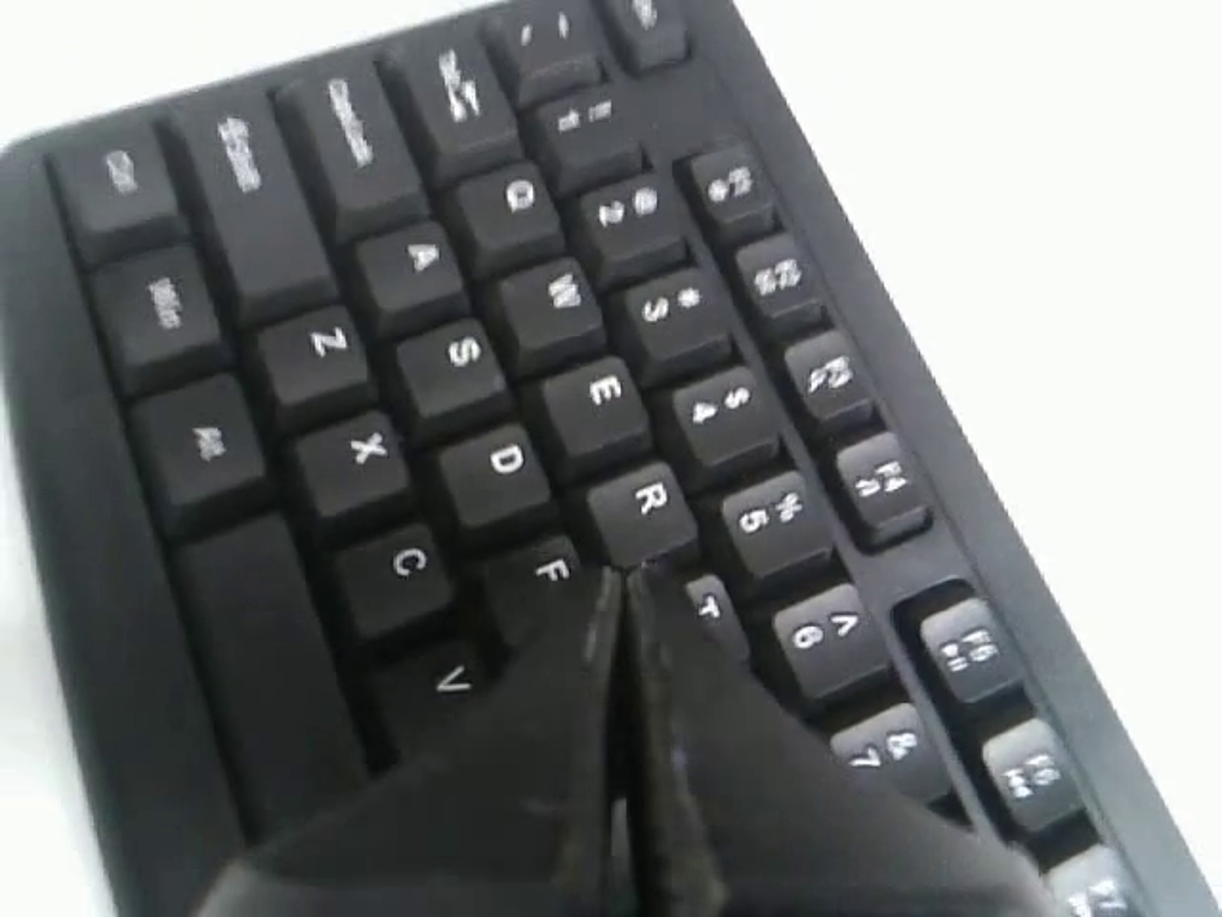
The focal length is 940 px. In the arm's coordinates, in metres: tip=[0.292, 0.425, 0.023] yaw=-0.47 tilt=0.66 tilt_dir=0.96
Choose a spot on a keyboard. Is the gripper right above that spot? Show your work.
Keyboard: pixel (396, 323)
Going straight down, the gripper lands at: (603, 688)
Offset right in the image: about -0.034 m
Offset up in the image: about 0.056 m
Image right, in the arm's axes = (cos(yaw), sin(yaw)) = (cos(-0.47), sin(-0.47)) = (0.892, -0.453)
Image up, in the arm's axes = (-sin(yaw), cos(yaw)) = (0.453, 0.892)
Move = offset right * image right + offset up * image up = -0.034 * (0.892, -0.453) + 0.056 * (0.453, 0.892) = (-0.005, 0.065) m
New position = tip + move = (0.292, 0.425) + (-0.005, 0.065) = (0.287, 0.490) m
Distance to move = sqrt((-0.005)^2 + 0.065^2) = 0.065 m
Lined up (within 0.02 m)? 0.065 >= 0.02, so no
